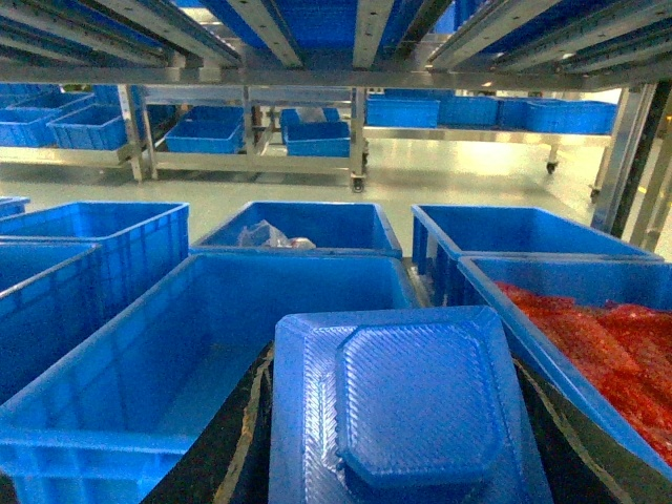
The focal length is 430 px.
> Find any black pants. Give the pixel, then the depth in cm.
Not in the image.
